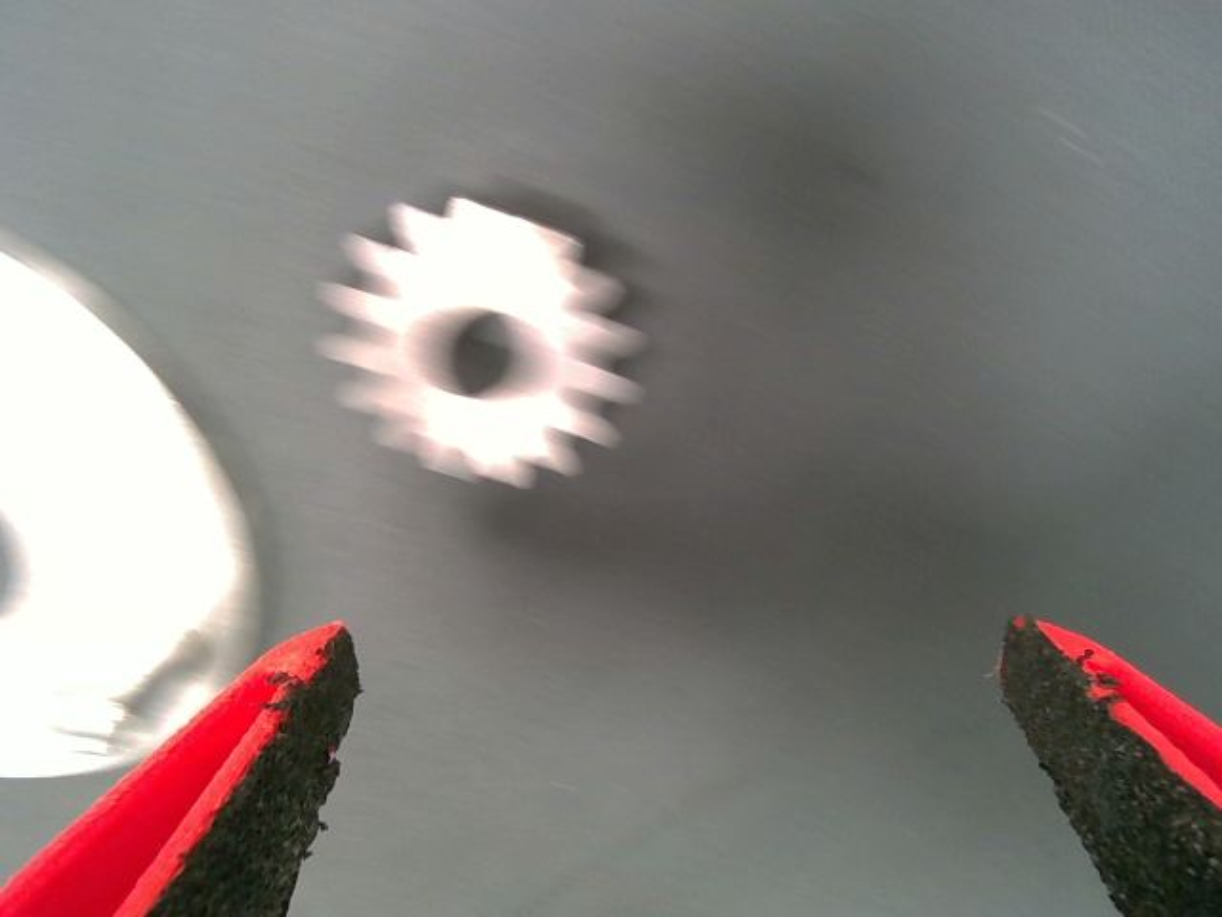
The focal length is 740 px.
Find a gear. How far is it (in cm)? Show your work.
Position in the image: (482, 262)
Edge pixels: (323, 292), (636, 396)
Span in pixels = sqrt((636 - 323)^2 + (396 - 292)^2) = 330 px
True span ≈ 5.8 cm
Distance from the camera = focal length * true span / span in pixels = 740 * 5.8 / 330 = 13.0 cm
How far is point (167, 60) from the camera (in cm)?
11.1
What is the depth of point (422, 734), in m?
0.177
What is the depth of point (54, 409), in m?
0.131
